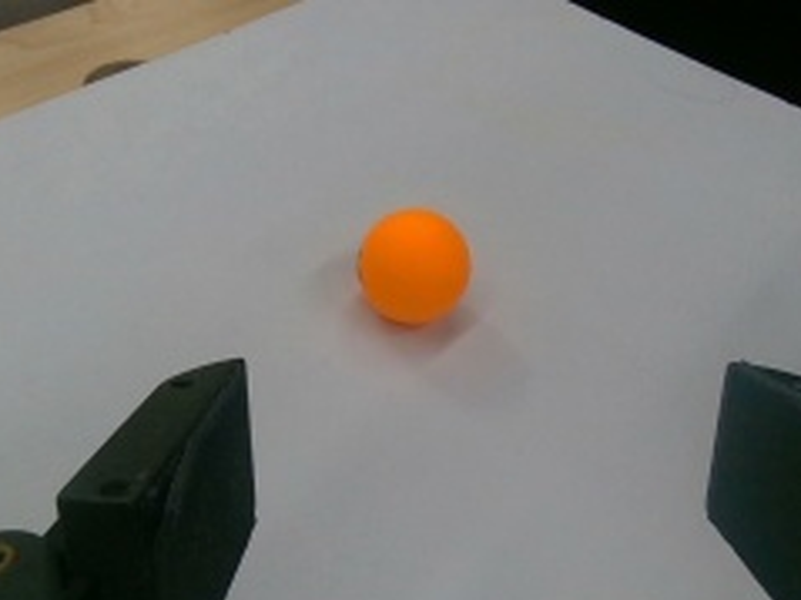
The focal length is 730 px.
**How wide do my fingers need to spread to hold the orange ping-pong ball at (417, 263), in mm? Digits only.**
38

**From where this photo was taken, how far away is the orange ping-pong ball at (417, 263), in mm? Digits only.**
245

